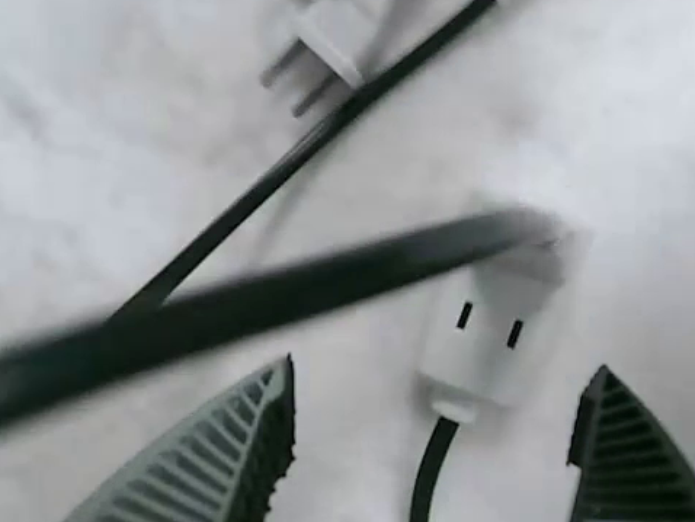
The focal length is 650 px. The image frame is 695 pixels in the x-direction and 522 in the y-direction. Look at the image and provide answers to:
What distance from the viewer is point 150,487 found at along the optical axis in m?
0.090

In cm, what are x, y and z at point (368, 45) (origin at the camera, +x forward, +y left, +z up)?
(16.4, -0.5, 5.4)

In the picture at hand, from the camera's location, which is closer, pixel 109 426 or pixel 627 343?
pixel 627 343

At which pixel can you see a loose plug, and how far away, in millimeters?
[330, 37], 163 millimeters

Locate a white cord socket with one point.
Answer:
(493, 330)

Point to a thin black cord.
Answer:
(292, 159)

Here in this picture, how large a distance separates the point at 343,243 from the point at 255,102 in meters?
0.046

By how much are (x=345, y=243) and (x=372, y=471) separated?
6.2 centimetres

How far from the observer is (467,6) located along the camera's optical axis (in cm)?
16.5

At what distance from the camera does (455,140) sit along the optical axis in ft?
0.562

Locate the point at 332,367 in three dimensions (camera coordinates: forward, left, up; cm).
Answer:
(17.8, 0.4, -2.9)

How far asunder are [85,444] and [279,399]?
10.7cm

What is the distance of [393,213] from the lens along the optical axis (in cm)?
17.4

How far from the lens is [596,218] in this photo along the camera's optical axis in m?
0.166

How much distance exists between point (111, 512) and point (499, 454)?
11.2cm

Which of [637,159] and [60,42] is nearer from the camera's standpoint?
[637,159]

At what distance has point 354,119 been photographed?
173 millimetres

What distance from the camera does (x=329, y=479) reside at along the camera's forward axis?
0.180 metres

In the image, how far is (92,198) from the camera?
0.622 feet
